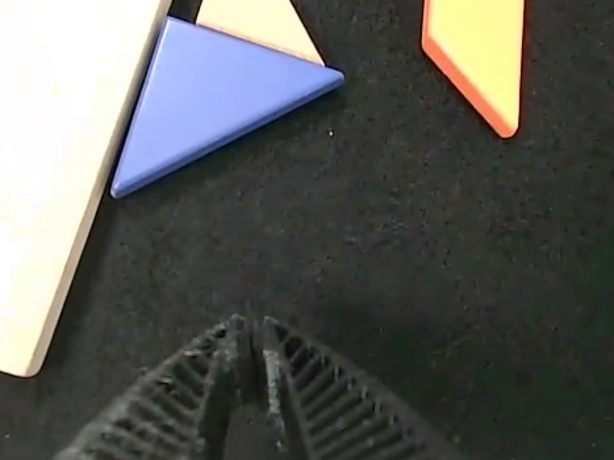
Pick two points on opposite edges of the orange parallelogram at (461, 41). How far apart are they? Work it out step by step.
True size ~ 2.8 cm
Endpoints: (420, 39), (522, 44)
Apparent size = sqrt((522 - 420)**2 + (44 - 39)**2) = 102 px
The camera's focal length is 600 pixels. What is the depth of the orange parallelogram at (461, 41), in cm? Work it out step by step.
Distance = focal length * true size / apparent size = 600 * 2.8 / 102 = 16.5 cm
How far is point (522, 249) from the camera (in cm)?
16.3
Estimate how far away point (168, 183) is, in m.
0.157
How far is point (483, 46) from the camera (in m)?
0.162
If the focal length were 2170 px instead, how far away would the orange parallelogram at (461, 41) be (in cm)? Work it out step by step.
Distance = focal length * true size / apparent size = 2170 * 2.8 / 102 = 59.6 cm
